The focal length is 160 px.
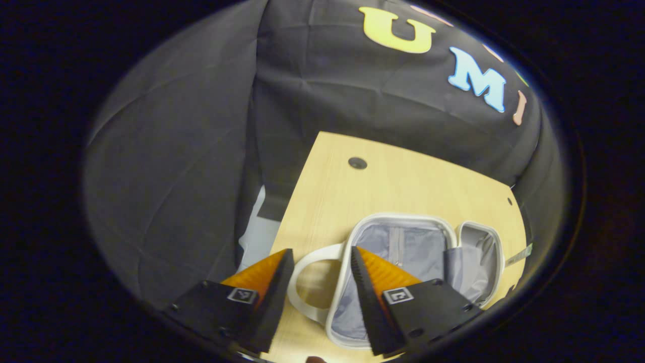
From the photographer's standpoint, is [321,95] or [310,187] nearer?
[310,187]

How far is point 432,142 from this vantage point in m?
0.716

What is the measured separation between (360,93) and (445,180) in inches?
23.85

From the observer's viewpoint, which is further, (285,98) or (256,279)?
(285,98)

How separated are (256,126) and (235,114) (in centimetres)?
27.1

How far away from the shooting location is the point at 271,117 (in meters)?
0.883

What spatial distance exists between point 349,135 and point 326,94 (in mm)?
295

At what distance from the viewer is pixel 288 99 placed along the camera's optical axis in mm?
774

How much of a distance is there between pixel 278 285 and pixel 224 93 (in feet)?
2.766

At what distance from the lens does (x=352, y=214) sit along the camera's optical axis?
1.316 feet

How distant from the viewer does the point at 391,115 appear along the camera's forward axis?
70.0cm

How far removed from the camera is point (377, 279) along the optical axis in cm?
8.4

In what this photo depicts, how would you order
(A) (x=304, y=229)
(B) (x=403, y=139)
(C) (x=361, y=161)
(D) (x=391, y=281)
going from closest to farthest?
(D) (x=391, y=281) → (A) (x=304, y=229) → (C) (x=361, y=161) → (B) (x=403, y=139)

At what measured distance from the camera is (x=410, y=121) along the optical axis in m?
0.684

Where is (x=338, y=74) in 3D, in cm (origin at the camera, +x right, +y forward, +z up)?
(8.1, 61.8, 62.0)

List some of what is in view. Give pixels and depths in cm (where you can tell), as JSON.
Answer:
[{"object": "small suitcase", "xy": [403, 247]}, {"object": "wooden table", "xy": [403, 181], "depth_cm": 49.6}]

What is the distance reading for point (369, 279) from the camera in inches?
3.35

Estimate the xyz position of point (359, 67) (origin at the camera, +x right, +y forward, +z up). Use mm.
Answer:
(176, 561, 644)
